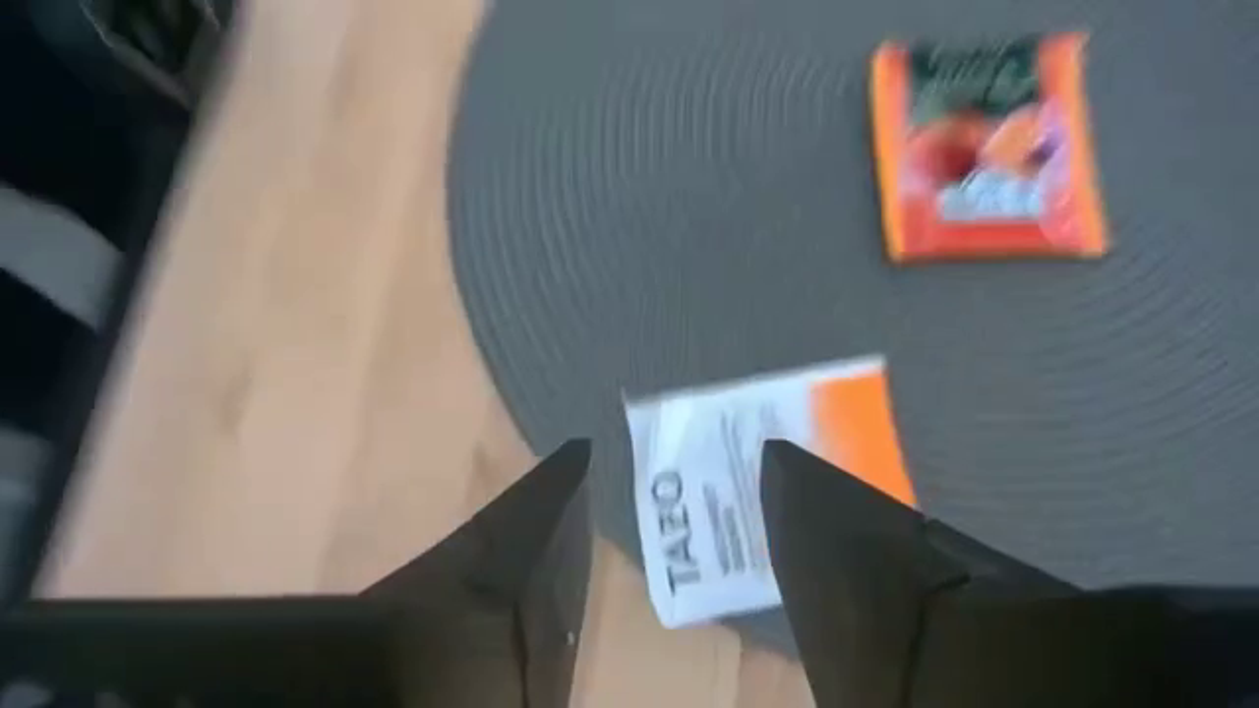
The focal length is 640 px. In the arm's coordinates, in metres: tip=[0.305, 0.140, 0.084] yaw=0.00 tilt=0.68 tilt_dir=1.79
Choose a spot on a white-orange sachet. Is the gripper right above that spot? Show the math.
White-orange sachet: pixel (717, 486)
Where the gripper would land: (709, 504)
Offset right in the picture ≈ 0.002 m
Offset up in the picture ≈ 0.005 m
Picture right, in the arm's axes = (cos(yaw), sin(yaw)) = (cos(0.00), sin(0.00)) = (1.000, 0.000)
Picture up, in the arm's axes = (-sin(yaw), cos(yaw)) = (0.000, 1.000)
Move = offset right · picture right + offset up · picture up = 0.002 · (1.000, 0.000) + 0.005 · (0.000, 1.000) = (0.002, 0.005) m
Target = tip + move = (0.305, 0.140) + (0.002, 0.005) = (0.307, 0.145) m
Length of the move = √(0.002² + 0.005²) = 0.005 m
Lined up (within 0.02 m)? 0.005 < 0.02, so yes
